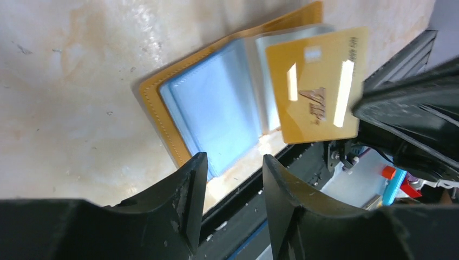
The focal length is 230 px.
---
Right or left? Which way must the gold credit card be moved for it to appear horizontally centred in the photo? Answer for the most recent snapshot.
left
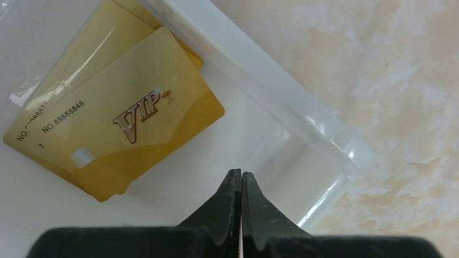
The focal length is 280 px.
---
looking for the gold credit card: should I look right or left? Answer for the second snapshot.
left
